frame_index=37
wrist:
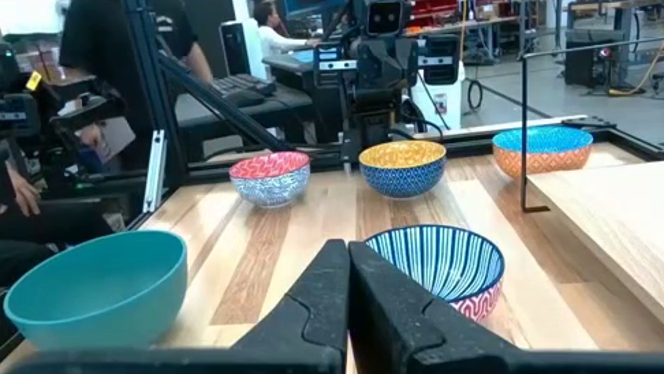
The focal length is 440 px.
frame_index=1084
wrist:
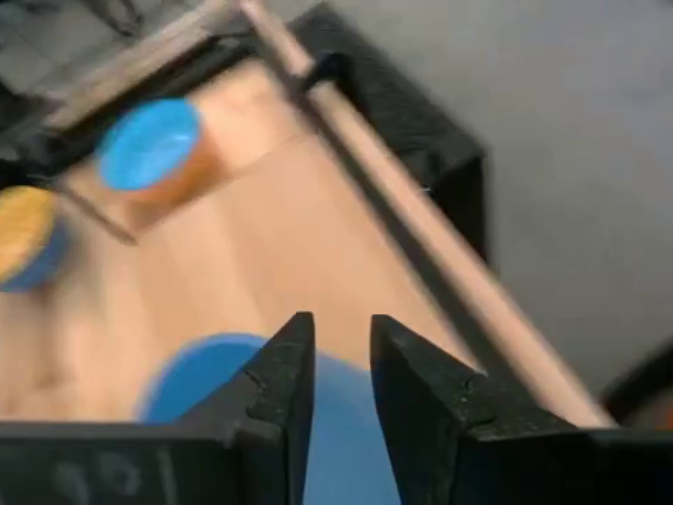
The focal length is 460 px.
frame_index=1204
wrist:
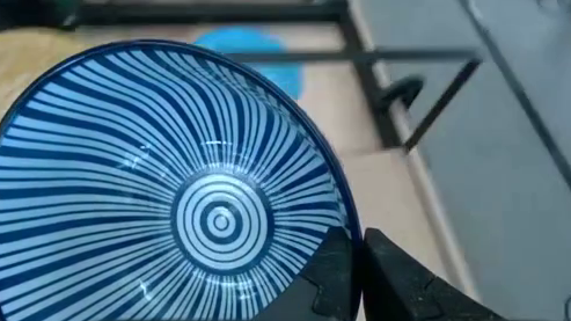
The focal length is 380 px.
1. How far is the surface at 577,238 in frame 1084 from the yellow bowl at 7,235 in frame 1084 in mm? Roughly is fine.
I'd say 1253mm.
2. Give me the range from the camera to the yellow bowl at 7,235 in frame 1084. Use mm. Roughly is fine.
Looks like 493mm.
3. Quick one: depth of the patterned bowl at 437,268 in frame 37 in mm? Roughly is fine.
Maybe 403mm.
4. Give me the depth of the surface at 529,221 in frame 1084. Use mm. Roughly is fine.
Around 1300mm.
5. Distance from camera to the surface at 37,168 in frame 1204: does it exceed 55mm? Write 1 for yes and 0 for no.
1
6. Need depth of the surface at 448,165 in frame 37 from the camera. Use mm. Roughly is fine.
I'd say 713mm.
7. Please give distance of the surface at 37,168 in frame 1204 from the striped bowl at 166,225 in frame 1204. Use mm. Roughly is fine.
I'd say 43mm.
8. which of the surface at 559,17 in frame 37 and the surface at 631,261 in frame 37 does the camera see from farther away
The surface at 559,17 in frame 37 is the more distant one.
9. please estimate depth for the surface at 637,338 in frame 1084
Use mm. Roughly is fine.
Around 1082mm.
